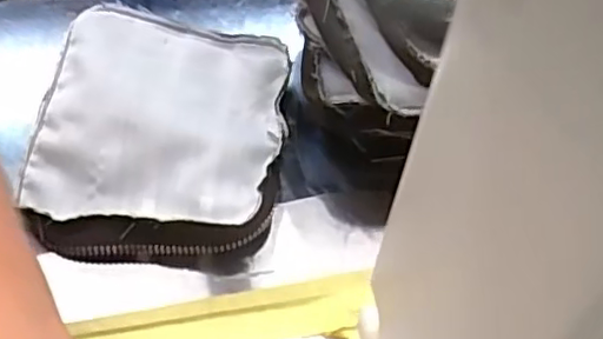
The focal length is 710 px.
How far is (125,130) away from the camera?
1.062 ft

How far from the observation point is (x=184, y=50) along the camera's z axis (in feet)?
1.205

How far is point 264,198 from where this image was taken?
30.2 centimetres

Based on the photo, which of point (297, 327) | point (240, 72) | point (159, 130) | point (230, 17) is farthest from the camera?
point (230, 17)

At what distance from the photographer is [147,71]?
34.9cm

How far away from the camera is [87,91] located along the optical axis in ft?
1.110

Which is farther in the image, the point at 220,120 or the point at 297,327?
the point at 220,120

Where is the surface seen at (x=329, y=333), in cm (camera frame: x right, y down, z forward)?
(1.1, 6.6, 28.9)

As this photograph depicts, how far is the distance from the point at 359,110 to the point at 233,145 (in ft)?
0.199

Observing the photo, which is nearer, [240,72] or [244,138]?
[244,138]

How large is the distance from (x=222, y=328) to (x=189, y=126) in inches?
3.70

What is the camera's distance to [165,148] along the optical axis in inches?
12.55

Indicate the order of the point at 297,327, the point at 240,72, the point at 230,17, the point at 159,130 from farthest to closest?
the point at 230,17 → the point at 240,72 → the point at 159,130 → the point at 297,327

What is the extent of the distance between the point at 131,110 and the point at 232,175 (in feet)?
0.196

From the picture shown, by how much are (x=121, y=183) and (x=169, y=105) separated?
0.148ft

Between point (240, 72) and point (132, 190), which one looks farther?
point (240, 72)

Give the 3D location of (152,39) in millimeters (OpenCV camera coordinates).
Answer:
(-77, -68, 369)

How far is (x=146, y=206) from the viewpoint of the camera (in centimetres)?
31.1

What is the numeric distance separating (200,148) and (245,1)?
0.147m

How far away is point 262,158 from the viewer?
12.51 inches

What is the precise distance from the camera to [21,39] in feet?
1.319

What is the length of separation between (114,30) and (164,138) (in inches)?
3.12

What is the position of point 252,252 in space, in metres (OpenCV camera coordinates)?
(-0.021, 0.035, 0.308)
